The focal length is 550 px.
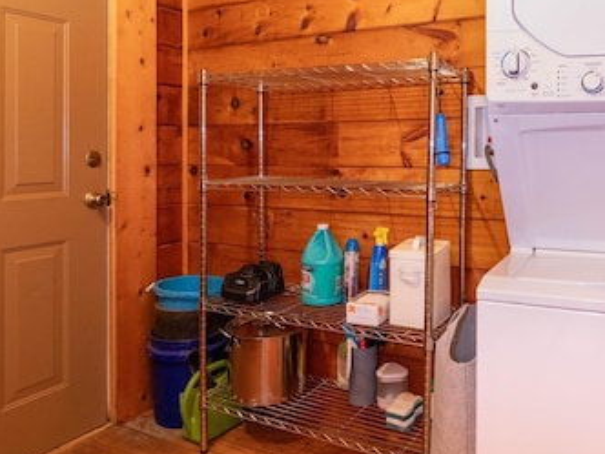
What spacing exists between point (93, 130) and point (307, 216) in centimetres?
80

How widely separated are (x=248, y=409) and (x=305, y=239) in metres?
0.61

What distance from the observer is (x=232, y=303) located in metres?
1.91

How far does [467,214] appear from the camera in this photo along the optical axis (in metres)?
1.71

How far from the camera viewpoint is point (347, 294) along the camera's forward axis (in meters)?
1.87

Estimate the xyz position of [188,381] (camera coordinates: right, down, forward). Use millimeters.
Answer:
(-391, 550, 2143)

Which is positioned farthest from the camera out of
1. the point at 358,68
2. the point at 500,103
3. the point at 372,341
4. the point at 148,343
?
the point at 148,343

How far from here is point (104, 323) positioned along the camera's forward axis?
2208 mm

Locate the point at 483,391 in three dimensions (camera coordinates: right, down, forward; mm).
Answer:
(347, 311, 1027)

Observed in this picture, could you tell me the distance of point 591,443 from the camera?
0.92m

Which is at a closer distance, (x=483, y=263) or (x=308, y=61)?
(x=483, y=263)

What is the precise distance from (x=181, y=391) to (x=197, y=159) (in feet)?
2.95

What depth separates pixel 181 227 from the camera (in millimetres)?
2432

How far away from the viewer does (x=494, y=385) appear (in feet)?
3.32

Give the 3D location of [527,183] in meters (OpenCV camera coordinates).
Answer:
(0.52, -0.10, 1.20)

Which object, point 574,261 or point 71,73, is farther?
point 71,73

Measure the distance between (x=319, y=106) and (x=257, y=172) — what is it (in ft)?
1.23

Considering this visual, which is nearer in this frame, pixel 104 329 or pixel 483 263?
pixel 483 263

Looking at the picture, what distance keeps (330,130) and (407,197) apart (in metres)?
0.39

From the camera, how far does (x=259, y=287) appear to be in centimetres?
191

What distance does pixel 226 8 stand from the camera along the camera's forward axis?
2.22 m

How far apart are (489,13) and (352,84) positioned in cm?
86

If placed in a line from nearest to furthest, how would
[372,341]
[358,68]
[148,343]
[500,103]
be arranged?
[500,103] → [358,68] → [372,341] → [148,343]
